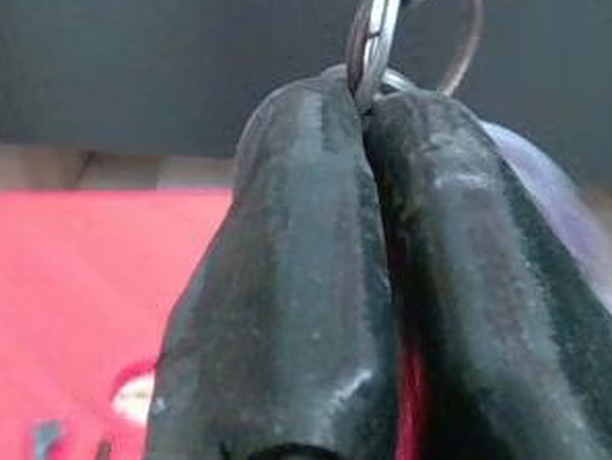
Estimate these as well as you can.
depth to the point at (353, 64) (inches): 3.6
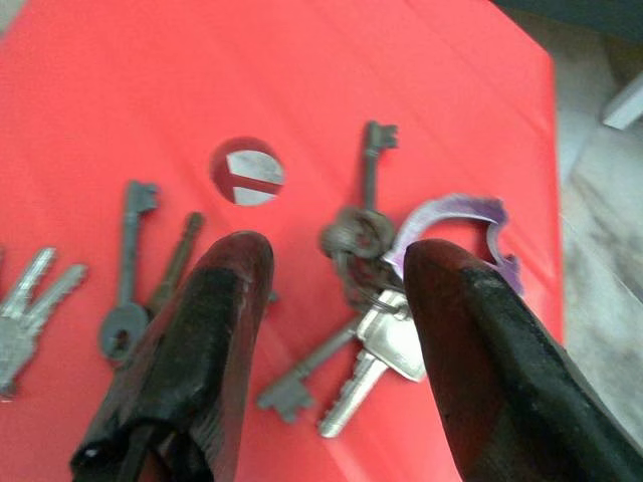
depth to the point at (135, 134) (inches): 6.2
